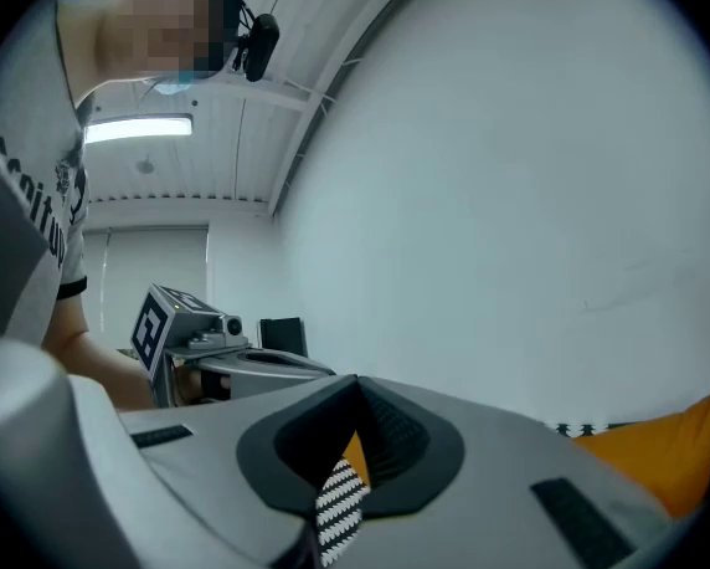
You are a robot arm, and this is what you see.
Query: How far away does the point at (312, 318) sit from the point where this was shot? In m, please. Number only.
Result: 1.70
Query: How far away does the point at (193, 231) sit from the point where this was shot? In m, please. Number only.
Result: 2.48
Query: How far away does the point at (271, 158) sit from the point where this was shot? In m, please. Number only.
Result: 2.05
Query: How far away does the point at (446, 173) sit from the point where this was shot? In m, please. Number only.
Result: 0.55
Query: How far away does the point at (421, 131) sit from the point where this was shot? In m, please. Number only.
Result: 0.61
Query: How far away does the point at (276, 286) sit from the point where this was shot? In m, please. Number only.
Result: 2.76
Query: Checking: how far is the point at (360, 328) from my camera right now? In m, please. Number only.
Result: 1.04
